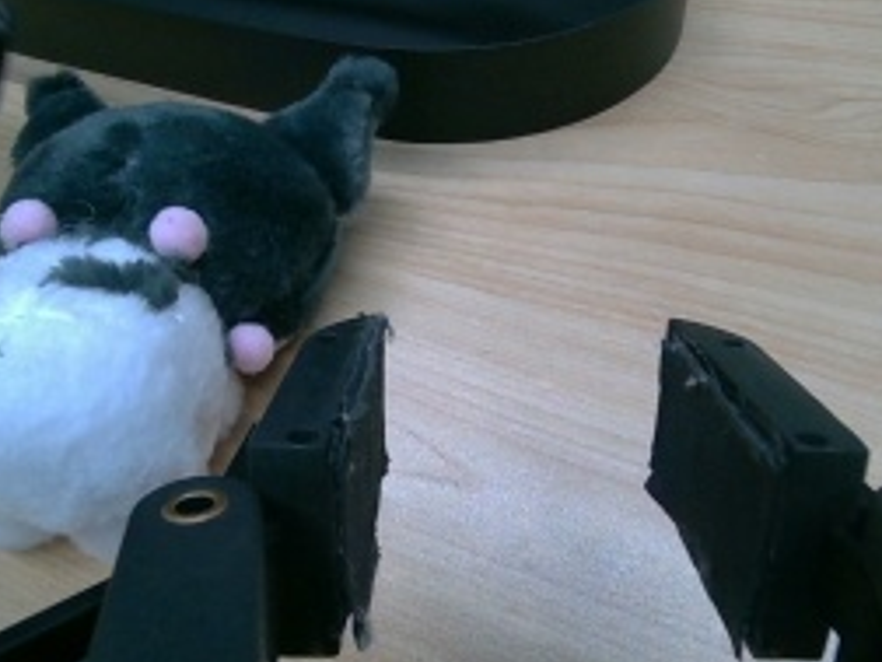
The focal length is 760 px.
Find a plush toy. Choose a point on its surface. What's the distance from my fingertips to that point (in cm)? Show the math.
Where the fingertips would meet: pixel (520, 397), depth: about 11.2 cm
Plush toy: pixel (176, 204), depth: about 14.7 cm
Ahead = object depth - fingertip depth = 14.7 - 11.2 = 3.5 cm
Right of the fingertips: about -6.4 cm
Down from the fingertips: about -3.5 cm
Straight-line distance = sqrt(ahead^2 + right^2 + down^2) = sqrt(3.5^2 + (-6.4)^2 + (-3.5)^2) = 8.1 cm
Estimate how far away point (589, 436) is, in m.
0.16
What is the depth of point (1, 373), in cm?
11.5
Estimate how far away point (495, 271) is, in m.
0.19
